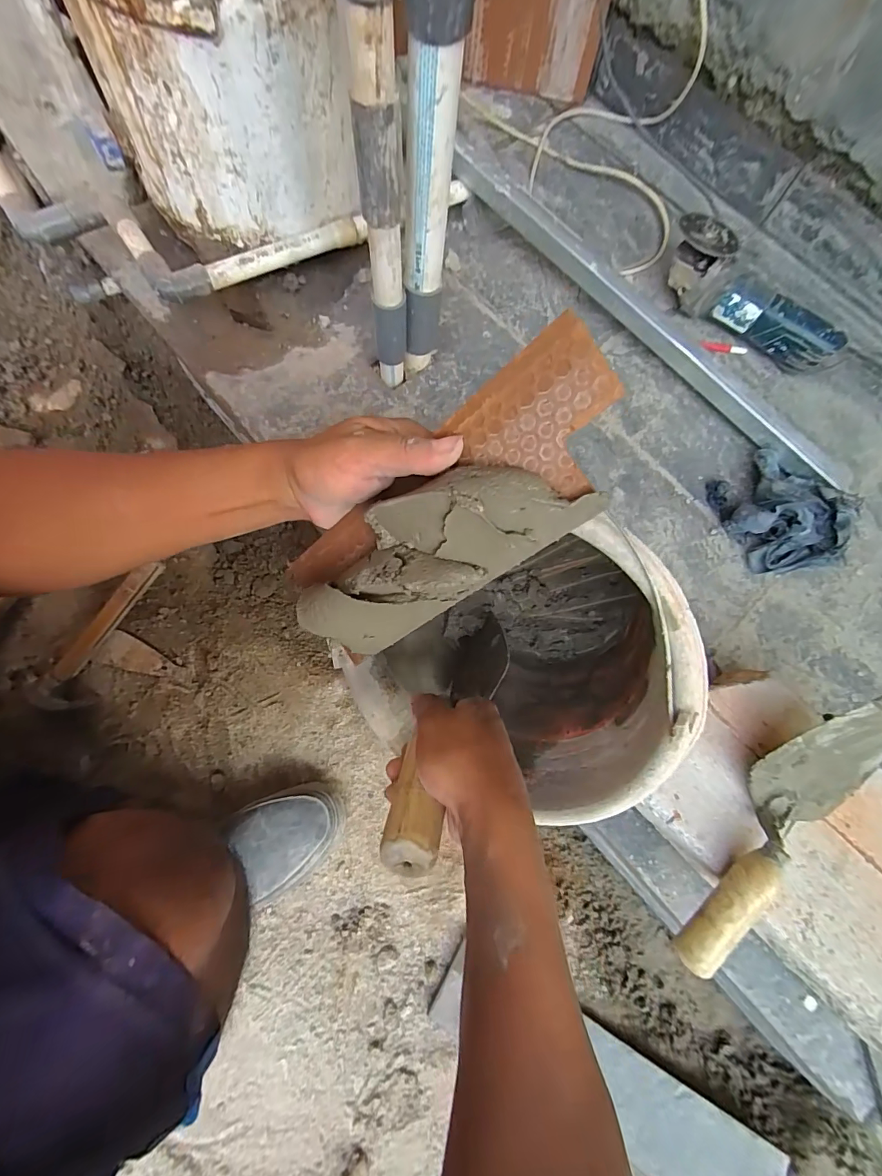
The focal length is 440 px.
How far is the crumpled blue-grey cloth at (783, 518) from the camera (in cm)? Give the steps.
Endpoints: (706, 501), (860, 502)
True size ≈ 19.9 cm
Size in the image = √((860 − 706)² + (502 − 501)²) = 154 px
Distance = focal length × true size / size in the image = 440 × 19.9 / 154 = 56.9 cm
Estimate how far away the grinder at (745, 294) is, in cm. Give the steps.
Endpoints: (680, 218), (836, 361)
True size ≈ 30.4 cm
Size in the image = √((836 − 680)² + (361 − 218)²) = 212 px
Distance = focal length × true size / size in the image = 440 × 30.4 / 212 = 63.1 cm
